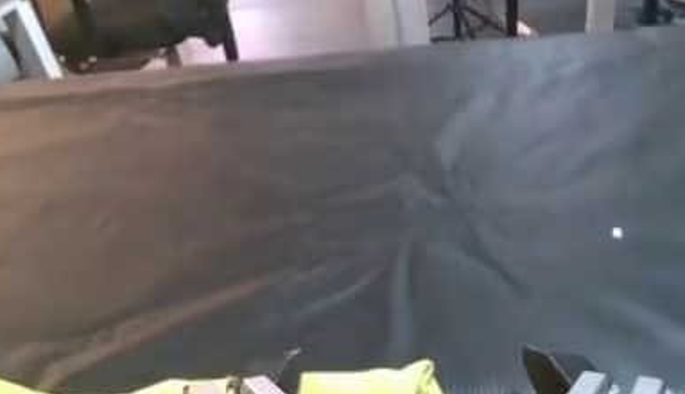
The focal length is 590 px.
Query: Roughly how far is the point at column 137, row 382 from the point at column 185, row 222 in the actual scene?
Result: 4.6 inches
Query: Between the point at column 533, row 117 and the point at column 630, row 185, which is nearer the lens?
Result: The point at column 630, row 185
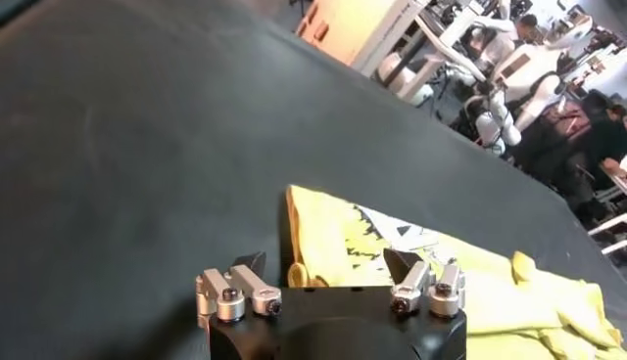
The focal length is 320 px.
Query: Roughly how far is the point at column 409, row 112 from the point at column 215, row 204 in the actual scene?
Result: 19.4 inches
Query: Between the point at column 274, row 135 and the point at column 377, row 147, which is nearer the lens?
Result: The point at column 274, row 135
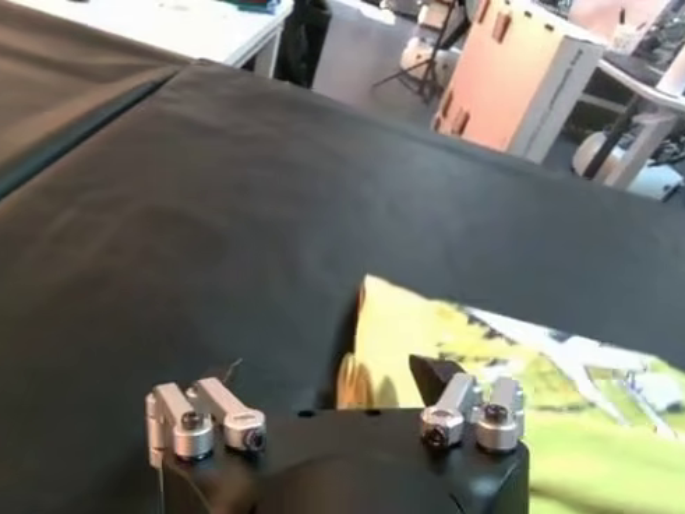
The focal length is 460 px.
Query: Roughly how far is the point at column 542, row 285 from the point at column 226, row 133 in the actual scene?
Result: 13.1 inches
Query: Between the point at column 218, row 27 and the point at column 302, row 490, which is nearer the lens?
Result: The point at column 302, row 490
